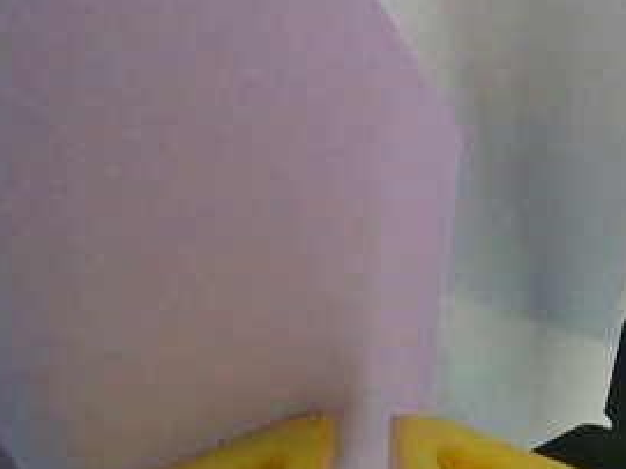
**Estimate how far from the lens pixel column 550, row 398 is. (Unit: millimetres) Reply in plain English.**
Measured from the camera, pixel column 550, row 398 is 228mm away.

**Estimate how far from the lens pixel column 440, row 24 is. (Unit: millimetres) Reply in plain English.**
Measured from the camera, pixel column 440, row 24 is 136mm away.

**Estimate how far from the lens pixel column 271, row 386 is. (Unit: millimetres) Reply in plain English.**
Measured from the camera, pixel column 271, row 386 is 118mm away.

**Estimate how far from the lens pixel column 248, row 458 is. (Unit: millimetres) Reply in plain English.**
Measured from the camera, pixel column 248, row 458 is 84mm away.

